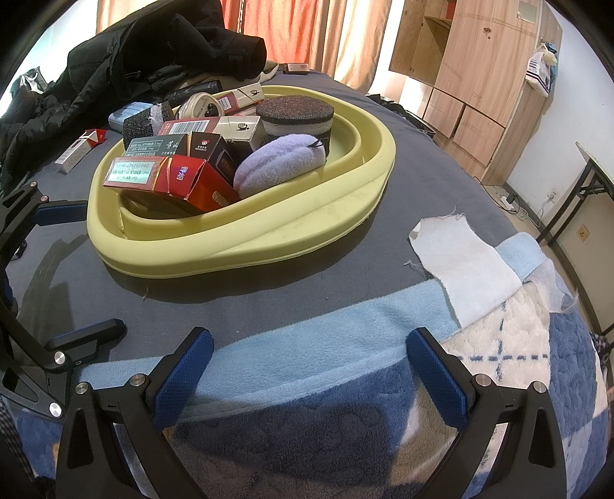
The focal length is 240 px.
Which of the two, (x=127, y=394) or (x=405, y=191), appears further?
(x=405, y=191)

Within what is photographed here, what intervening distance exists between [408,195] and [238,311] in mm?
197

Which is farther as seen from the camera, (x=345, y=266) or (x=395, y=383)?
(x=345, y=266)

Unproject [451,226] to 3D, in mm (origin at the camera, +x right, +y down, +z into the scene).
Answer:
(145, -36, 204)

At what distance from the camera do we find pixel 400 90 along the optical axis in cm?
163.7

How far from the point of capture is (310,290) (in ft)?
0.53

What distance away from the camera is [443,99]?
1282mm

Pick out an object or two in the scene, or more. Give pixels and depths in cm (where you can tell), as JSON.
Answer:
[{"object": "lilac puff", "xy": [279, 164], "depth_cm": 14.0}, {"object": "red-and-white cigarette pack", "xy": [78, 150]}, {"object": "pale yellow basin", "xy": [268, 238]}, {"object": "white cloth", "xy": [464, 265], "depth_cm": 17.1}]

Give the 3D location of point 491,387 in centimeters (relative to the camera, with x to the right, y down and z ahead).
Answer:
(7.3, 4.9, 6.3)

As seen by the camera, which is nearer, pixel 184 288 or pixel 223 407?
pixel 223 407

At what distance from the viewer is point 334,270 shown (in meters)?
0.17

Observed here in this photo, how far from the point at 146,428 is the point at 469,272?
8.78 inches

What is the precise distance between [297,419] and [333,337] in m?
0.05

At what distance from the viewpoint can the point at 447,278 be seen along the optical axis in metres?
0.16

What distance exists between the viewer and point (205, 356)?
111 mm

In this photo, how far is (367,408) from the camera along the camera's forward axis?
0.11 metres

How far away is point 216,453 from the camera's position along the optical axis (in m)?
0.09

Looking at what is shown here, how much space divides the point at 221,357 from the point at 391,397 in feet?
0.34
